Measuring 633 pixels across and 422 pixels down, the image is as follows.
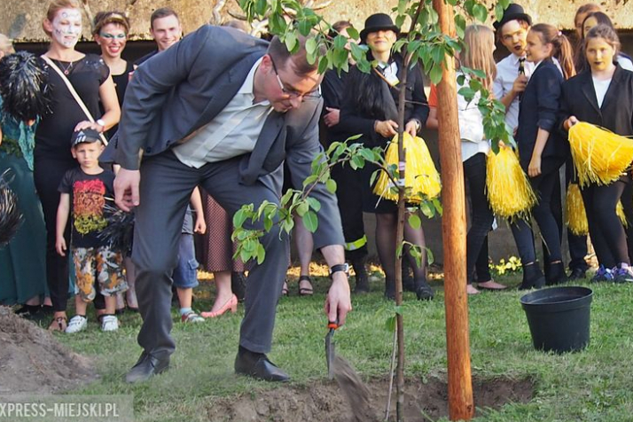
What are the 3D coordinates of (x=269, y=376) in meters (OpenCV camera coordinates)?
(-0.24, 0.83, 5.16)

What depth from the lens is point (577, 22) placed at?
324 inches

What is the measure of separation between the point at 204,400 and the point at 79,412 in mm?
582

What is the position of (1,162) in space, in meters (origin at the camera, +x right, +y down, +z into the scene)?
(-2.29, -0.35, 7.45)

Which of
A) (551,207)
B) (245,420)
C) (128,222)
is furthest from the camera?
(551,207)

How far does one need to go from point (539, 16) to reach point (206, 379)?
5290 mm

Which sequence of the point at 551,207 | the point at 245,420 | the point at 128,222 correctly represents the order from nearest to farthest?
the point at 245,420
the point at 128,222
the point at 551,207

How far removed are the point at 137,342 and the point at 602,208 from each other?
364 cm

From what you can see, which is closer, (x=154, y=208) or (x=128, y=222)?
(x=154, y=208)

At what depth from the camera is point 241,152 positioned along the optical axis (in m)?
5.14

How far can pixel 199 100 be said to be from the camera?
496cm

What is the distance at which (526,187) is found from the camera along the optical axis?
7.71 meters

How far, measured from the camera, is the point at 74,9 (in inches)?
281

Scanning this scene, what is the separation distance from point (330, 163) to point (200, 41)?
1.09 m

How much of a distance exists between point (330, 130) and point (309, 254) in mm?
1056

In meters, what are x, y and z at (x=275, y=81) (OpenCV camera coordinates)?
(-0.19, -0.59, 4.63)

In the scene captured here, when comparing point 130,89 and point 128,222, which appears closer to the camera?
point 130,89

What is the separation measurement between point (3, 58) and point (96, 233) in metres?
1.42

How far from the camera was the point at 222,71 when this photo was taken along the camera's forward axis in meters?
4.91

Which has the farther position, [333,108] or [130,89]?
[333,108]

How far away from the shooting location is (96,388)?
5202mm

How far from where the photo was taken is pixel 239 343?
5331 mm

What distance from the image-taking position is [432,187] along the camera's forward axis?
24.0 feet
